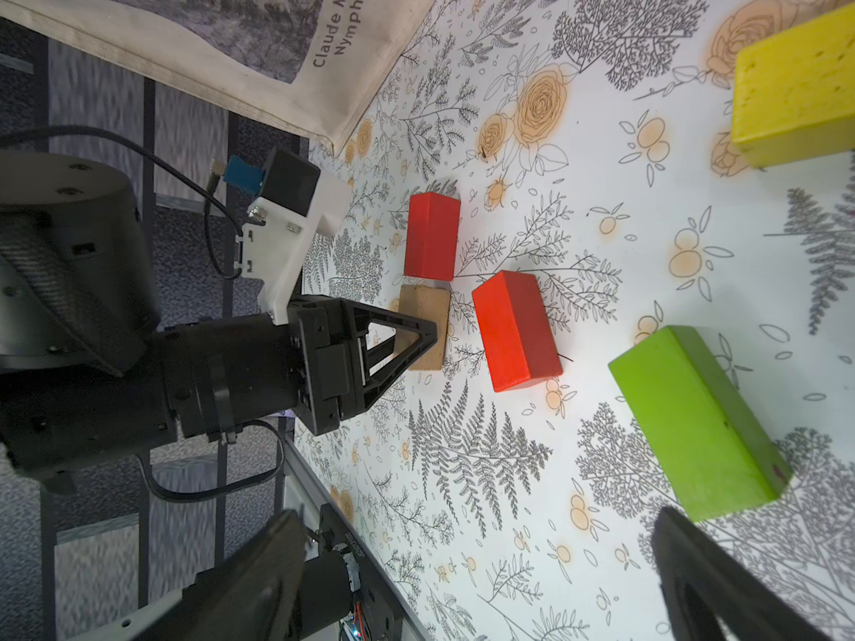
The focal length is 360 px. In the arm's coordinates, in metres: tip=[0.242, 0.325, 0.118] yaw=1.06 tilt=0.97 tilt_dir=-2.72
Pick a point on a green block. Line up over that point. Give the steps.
Green block: pixel (698, 422)
Spot straight below the gripper: (655, 449)
Error right in the image ≈ 0.028 m
Error up in the image ≈ 0.020 m
Image right, in the arm's axes = (cos(yaw), sin(yaw)) = (cos(1.06), sin(1.06)) = (0.489, 0.872)
Image up, in the arm's axes = (-sin(yaw), cos(yaw)) = (-0.872, 0.489)
Move = error right × image right + error up × image up = 0.028 × (0.489, 0.872) + 0.020 × (-0.872, 0.489) = (-0.004, 0.034) m
Target = tip + move = (0.242, 0.325) + (-0.004, 0.034) = (0.238, 0.359) m
Distance to move = √((-0.004)² + 0.034²) = 0.034 m
Lined up before moving (within 0.02 m)? 0.034 ≥ 0.02, so no
